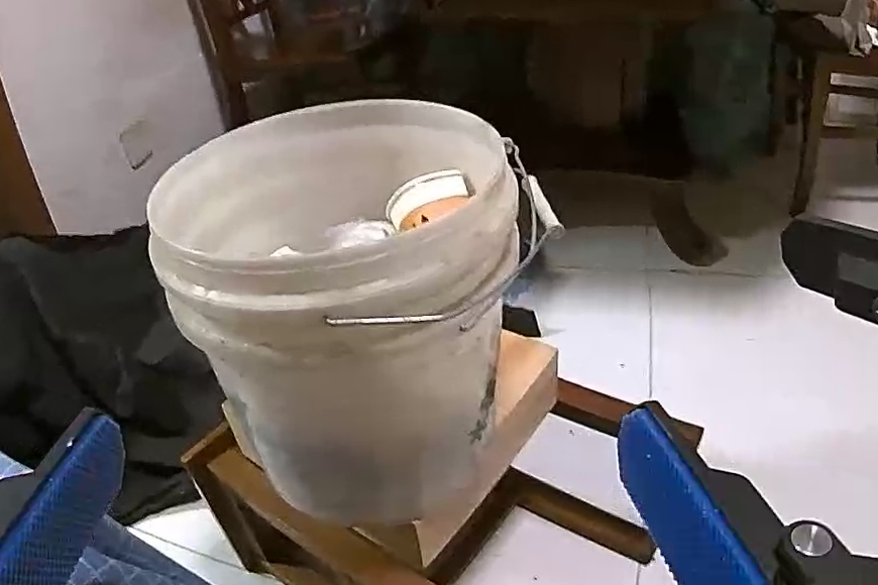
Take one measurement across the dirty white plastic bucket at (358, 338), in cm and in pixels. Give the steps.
Actual span ~ 33.7 cm
Edges: (282, 114), (474, 479)
Apparent span = sqrt((474 - 282)**2 + (479 - 114)**2) = 412 px
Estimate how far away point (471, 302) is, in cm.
34.7
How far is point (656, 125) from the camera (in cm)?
126.9
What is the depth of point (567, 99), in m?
1.240
